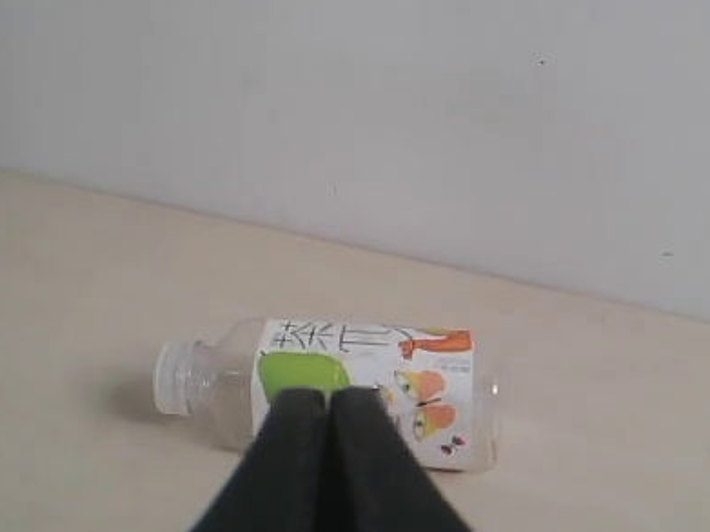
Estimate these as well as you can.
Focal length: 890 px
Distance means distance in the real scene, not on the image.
d(pixel (218, 89), pixel (700, 463)):
44.2 centimeters
d(pixel (44, 175), pixel (398, 451)):
80.4 centimeters
d(pixel (500, 445), pixel (701, 522)):
10.3 centimeters
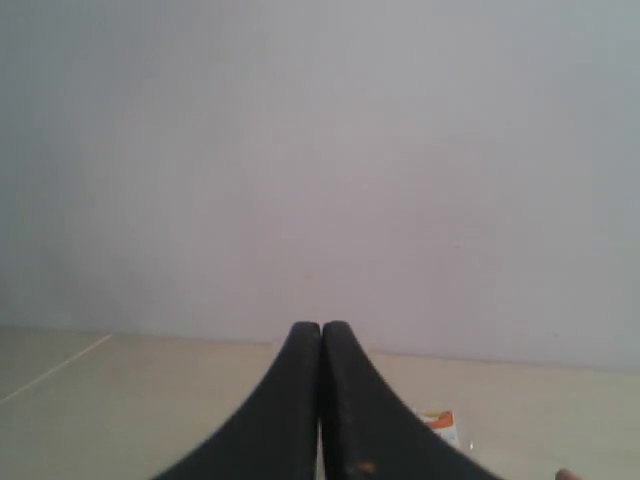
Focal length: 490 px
d(pixel (294, 182), pixel (618, 225)):
39.4 centimeters
d(pixel (172, 262), pixel (593, 48)):
69.4 centimeters
d(pixel (477, 234), pixel (506, 244)):
3.5 centimeters
